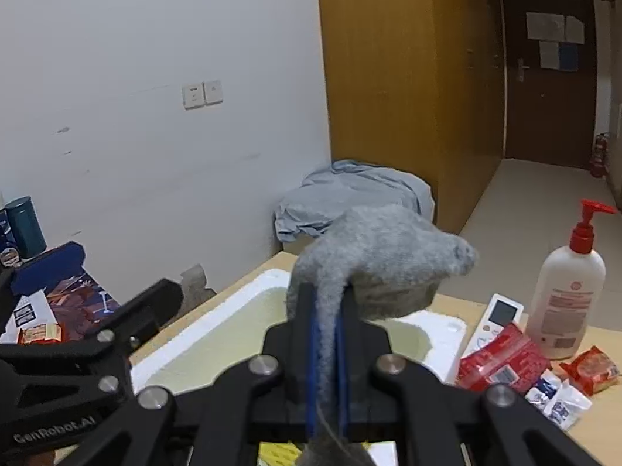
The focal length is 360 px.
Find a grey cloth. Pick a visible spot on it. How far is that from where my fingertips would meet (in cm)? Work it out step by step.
Where the fingertips would meet: at (327, 301), depth ≈ 12.9 cm
Grey cloth: at (309, 208), depth ≈ 151.7 cm
Forward = object depth - fingertip depth = 151.7 - 12.9 = 138.8 cm
Right of the fingertips ≈ -6.6 cm
Down from the fingertips ≈ -0.8 cm
Distance = √(forward² + right² + down²) = √(138.8² + (-6.6)² + (-0.8)²) = 139.0 cm
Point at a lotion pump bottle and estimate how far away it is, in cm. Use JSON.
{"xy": [573, 274], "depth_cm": 30.6}
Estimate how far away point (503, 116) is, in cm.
351.8
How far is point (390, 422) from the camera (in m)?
0.064
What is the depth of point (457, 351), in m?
0.202
